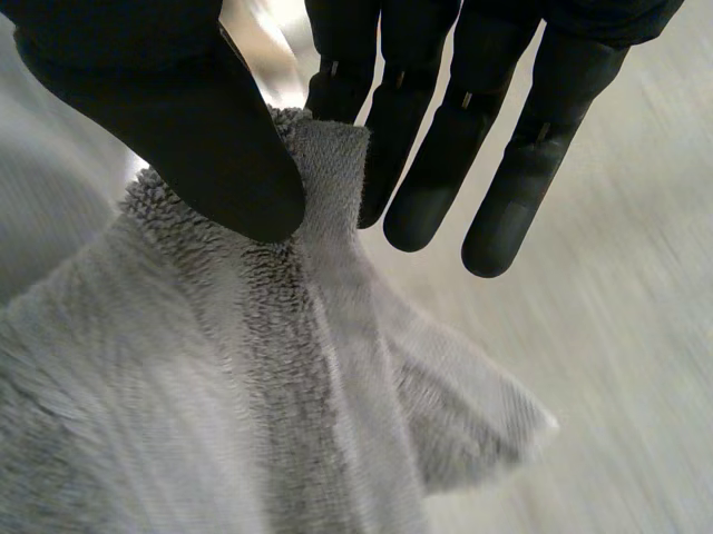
1. Need depth of pixel (577, 369) from the camera. Write numbers in words.
Fifty-five centimetres
2. State how much farther from the camera pixel (484, 159) is than pixel (605, 407). Write numbers in words.
Fourteen centimetres
3. Pixel (650, 429) vs pixel (582, 219): is the first one nearer the camera?
Yes
